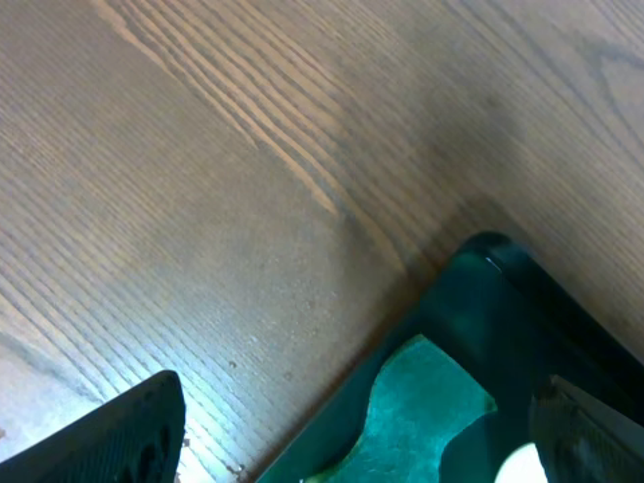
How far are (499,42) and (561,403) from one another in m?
0.338

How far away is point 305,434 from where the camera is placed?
0.271 m

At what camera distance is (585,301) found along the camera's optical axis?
0.309 m

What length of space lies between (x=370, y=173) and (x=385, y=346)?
0.121 meters

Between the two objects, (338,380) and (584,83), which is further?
(584,83)

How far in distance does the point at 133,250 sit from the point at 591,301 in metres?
0.324

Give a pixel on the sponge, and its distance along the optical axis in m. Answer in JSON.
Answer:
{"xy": [417, 411], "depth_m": 0.258}

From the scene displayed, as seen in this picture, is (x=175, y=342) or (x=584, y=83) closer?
(x=175, y=342)

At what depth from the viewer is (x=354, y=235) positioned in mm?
303

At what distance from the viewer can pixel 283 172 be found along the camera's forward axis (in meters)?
0.306

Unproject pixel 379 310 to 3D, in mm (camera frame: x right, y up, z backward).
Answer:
(39, -47, -295)

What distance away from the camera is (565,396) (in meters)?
0.078

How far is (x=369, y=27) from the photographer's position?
1.088 ft

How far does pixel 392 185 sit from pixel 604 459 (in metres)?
0.257

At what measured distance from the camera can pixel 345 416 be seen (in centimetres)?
27.4

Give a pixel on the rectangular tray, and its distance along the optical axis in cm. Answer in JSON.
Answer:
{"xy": [558, 336], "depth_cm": 29.7}

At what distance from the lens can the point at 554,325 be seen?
0.297 m

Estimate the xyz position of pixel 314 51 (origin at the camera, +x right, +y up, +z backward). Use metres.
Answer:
(-0.005, 0.141, -0.324)
